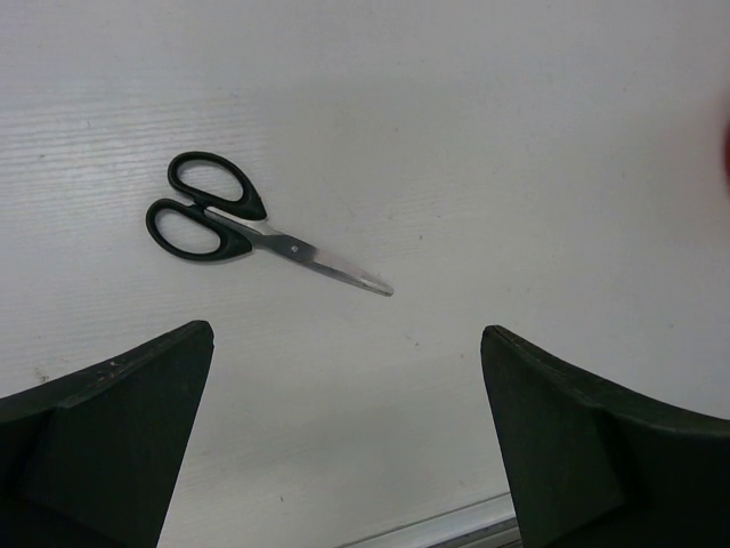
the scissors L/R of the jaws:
Left.
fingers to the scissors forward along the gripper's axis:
11.6 centimetres.
